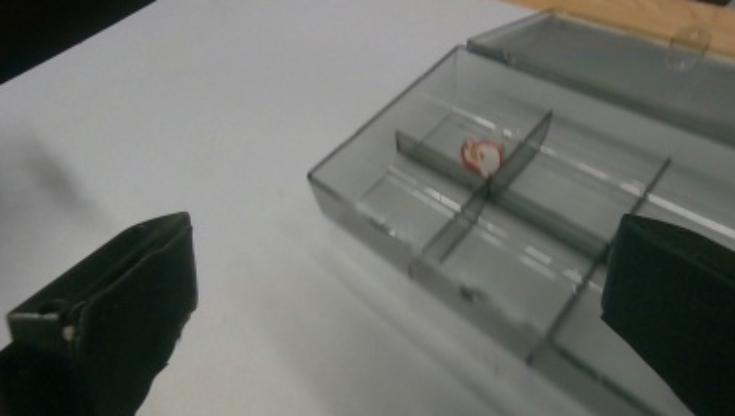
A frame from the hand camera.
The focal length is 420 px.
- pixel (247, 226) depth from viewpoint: 9.6 inches
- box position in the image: (527, 214)
